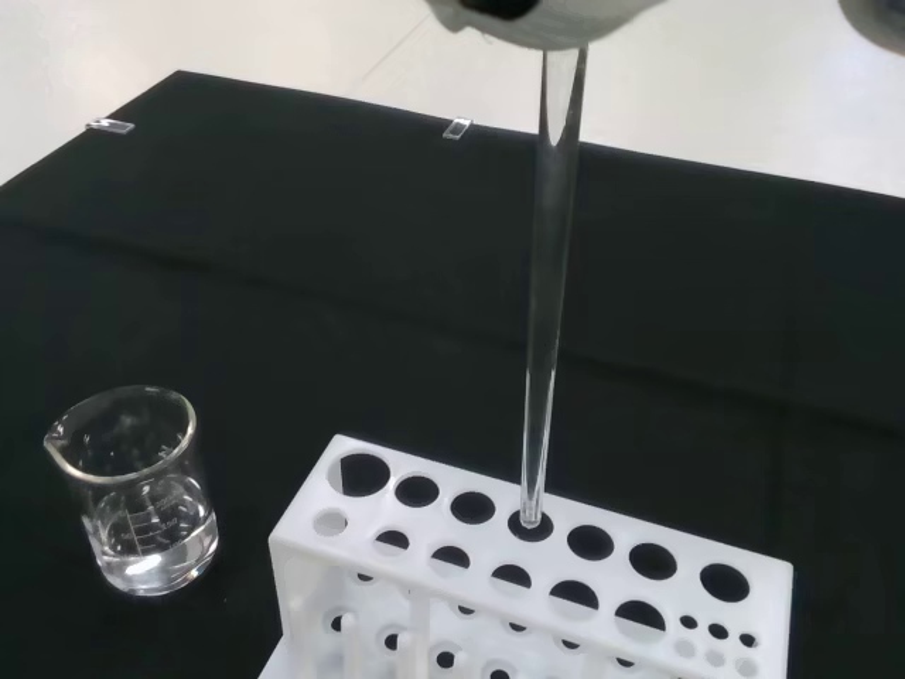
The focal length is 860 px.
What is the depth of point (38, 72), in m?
1.015
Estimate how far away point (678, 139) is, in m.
0.917
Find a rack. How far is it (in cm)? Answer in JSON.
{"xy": [441, 531], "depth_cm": 40.2}
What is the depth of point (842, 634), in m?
0.467
